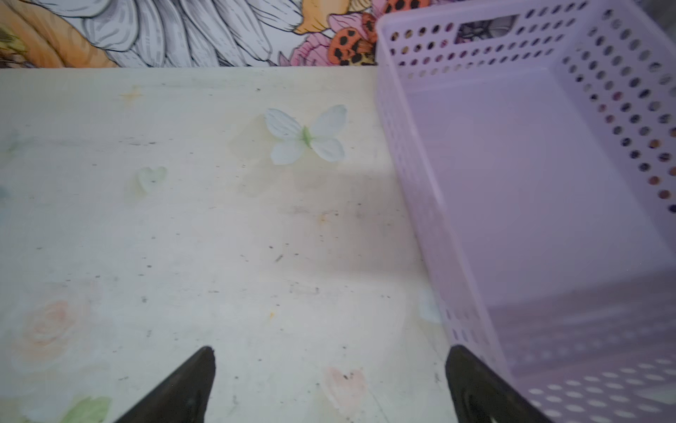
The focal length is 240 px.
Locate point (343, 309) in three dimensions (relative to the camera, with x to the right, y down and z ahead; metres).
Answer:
(0.011, 0.075, 0.222)

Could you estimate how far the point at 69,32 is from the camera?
12.50 inches

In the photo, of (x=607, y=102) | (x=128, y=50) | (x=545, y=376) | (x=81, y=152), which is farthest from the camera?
(x=128, y=50)

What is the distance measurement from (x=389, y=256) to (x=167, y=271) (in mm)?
224

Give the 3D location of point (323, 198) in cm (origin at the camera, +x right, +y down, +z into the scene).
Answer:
(-0.9, -2.6, 26.2)

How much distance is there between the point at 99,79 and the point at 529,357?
0.60 meters

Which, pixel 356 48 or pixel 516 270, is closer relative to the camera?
pixel 516 270

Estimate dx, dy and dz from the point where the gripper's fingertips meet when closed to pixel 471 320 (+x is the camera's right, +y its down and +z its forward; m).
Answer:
(0.094, 0.009, 0.063)

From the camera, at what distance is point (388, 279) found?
9.06 inches

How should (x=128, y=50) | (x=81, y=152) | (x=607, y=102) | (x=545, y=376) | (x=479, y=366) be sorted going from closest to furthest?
(x=479, y=366), (x=545, y=376), (x=607, y=102), (x=81, y=152), (x=128, y=50)

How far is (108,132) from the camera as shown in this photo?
30.2cm

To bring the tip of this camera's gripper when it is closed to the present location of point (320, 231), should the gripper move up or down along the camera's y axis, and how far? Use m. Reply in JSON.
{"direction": "up", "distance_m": 0.043}

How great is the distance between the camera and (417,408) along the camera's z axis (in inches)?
7.68

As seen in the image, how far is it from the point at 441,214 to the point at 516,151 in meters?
0.19

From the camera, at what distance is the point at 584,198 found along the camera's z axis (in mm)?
251

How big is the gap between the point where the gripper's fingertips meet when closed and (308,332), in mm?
131

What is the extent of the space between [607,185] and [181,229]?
1.512 ft

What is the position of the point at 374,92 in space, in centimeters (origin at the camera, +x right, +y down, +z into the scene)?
(5.6, -16.1, 31.2)

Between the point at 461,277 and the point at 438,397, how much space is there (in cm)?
10.9

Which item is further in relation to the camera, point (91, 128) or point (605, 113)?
point (91, 128)

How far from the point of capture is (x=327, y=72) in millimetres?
326

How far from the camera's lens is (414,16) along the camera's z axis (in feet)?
0.77

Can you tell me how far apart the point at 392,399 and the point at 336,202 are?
17.6 cm

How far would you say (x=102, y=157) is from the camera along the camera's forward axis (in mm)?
289

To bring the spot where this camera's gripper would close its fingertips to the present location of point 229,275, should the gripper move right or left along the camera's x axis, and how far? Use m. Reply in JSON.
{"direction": "left", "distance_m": 0.101}

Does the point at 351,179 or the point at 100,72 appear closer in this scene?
the point at 351,179

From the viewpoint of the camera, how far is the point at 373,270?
0.766 ft
